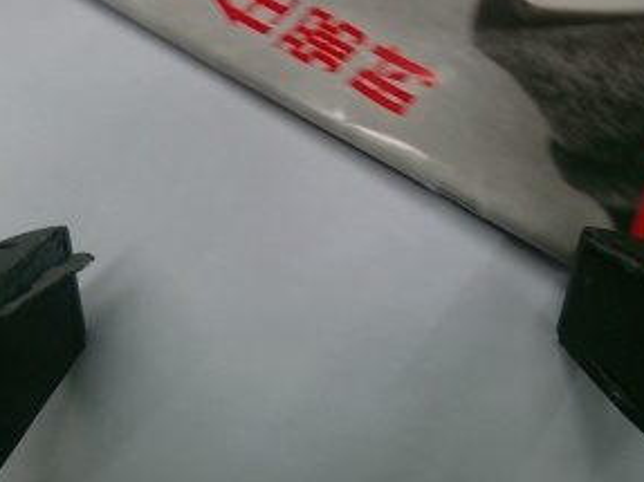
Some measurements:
Which lies at a shorter distance from the camera: point (x=135, y=258) or point (x=600, y=267)? Answer in a sentence.
=> Between point (x=135, y=258) and point (x=600, y=267), the one closer to the camera is point (x=600, y=267).
Which lies at a shorter distance from the camera: point (x=342, y=97) or point (x=77, y=364)? Answer in a sentence.
=> Between point (x=342, y=97) and point (x=77, y=364), the one closer to the camera is point (x=77, y=364).
Which lies at a shorter distance from the camera: point (x=479, y=447) or point (x=77, y=113)? Answer in a sentence.
=> Between point (x=479, y=447) and point (x=77, y=113), the one closer to the camera is point (x=479, y=447).
